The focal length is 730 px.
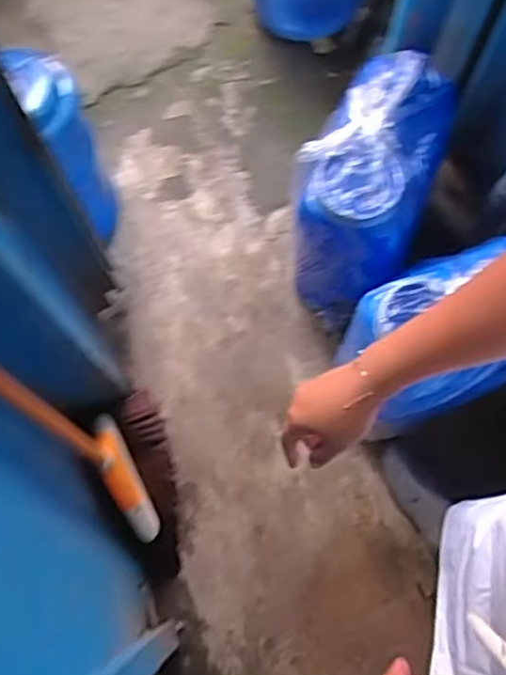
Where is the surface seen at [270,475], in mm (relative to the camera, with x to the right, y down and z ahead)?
(29, 241, 1322)

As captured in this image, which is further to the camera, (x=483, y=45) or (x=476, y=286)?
(x=483, y=45)

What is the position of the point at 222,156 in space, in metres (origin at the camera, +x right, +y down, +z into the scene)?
(-0.064, -0.379, 1.484)

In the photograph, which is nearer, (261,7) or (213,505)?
(213,505)

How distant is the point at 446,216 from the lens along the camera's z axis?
1.52m

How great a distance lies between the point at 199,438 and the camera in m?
1.33

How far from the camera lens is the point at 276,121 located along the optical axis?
4.887 ft

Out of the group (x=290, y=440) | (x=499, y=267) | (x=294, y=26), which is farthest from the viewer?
(x=294, y=26)

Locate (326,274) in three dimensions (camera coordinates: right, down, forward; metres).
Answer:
(0.122, -0.109, 1.216)

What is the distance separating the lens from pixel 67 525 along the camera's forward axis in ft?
3.17

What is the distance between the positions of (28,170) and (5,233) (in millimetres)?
106

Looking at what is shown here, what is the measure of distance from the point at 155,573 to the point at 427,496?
467 millimetres

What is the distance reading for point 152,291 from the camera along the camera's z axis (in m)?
1.40

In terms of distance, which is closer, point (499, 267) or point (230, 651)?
point (499, 267)

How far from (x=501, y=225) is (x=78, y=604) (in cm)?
89.1

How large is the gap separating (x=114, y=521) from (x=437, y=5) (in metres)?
0.92

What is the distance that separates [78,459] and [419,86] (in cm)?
74.0

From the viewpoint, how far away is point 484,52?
107.0cm

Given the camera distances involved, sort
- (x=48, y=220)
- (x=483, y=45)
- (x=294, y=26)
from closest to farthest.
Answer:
(x=48, y=220) → (x=483, y=45) → (x=294, y=26)

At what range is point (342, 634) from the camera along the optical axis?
125.0 cm

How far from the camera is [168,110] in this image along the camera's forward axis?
1.54m

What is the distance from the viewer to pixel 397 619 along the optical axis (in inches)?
49.51

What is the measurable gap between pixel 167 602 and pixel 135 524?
0.18 meters
